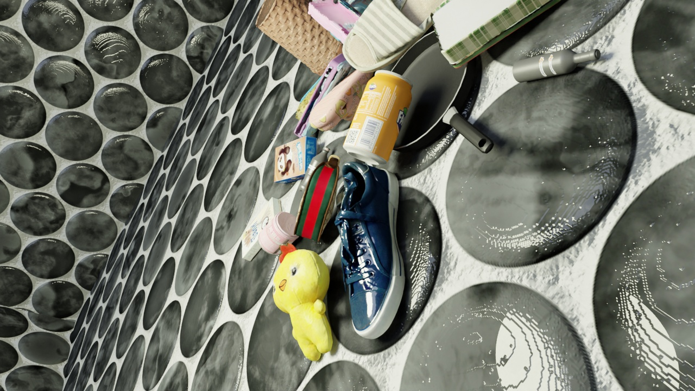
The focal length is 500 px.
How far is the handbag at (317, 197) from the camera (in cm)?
95.6
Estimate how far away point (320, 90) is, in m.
1.091
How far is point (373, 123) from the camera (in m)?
0.784
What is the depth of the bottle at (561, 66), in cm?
63.0
